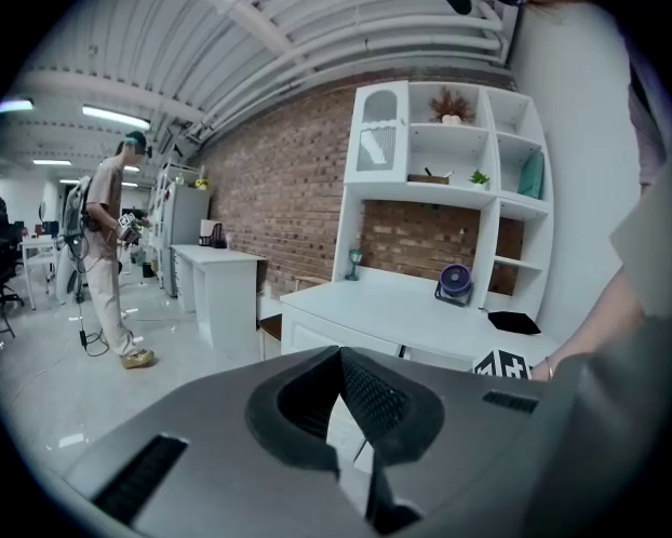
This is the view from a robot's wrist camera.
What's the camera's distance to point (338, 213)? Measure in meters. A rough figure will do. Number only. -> 1.1
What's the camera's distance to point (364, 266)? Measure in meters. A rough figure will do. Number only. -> 1.1
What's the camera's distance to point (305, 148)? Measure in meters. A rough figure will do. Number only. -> 1.2
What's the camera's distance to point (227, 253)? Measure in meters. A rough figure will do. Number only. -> 1.4
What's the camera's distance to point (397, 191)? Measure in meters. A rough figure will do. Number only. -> 0.8
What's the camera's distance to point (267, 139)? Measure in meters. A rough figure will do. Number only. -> 1.4
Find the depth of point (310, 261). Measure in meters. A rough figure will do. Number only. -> 1.3
